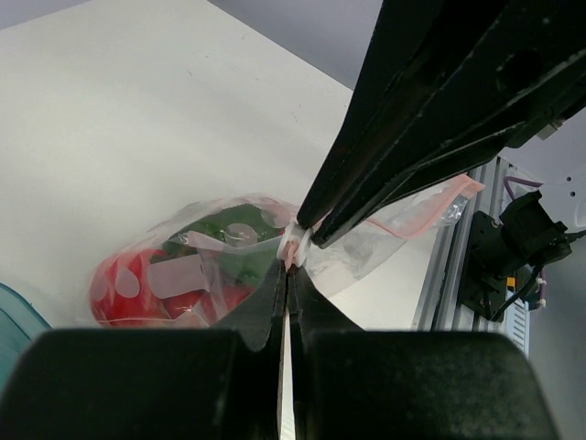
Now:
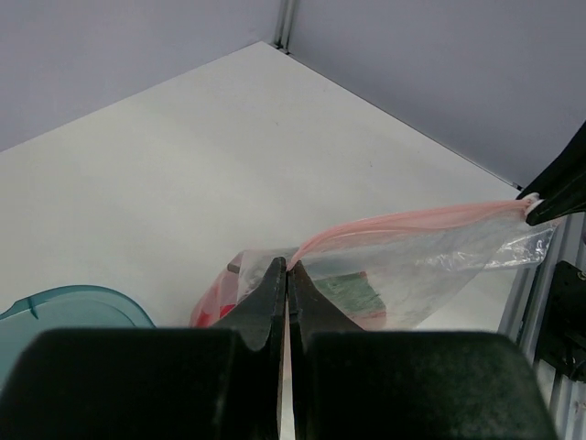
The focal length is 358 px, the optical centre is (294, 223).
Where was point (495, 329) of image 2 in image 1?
[422, 280]
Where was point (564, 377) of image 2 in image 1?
[481, 318]
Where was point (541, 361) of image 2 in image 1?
[462, 306]
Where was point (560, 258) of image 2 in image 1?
[477, 208]
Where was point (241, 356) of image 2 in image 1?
on the gripper
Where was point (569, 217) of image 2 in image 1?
[483, 170]
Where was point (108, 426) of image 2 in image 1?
on the gripper
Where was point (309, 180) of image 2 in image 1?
[230, 136]
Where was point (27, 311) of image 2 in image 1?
out of view
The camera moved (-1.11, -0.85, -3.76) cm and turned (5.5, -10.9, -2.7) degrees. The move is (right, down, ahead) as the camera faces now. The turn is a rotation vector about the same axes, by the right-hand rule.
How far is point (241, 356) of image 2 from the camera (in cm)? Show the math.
In image 1: it moves with the camera, so can't triangulate
Depth ≈ 3.8 cm
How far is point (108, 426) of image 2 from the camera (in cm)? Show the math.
In image 1: it moves with the camera, so can't triangulate
Depth ≈ 2.8 cm
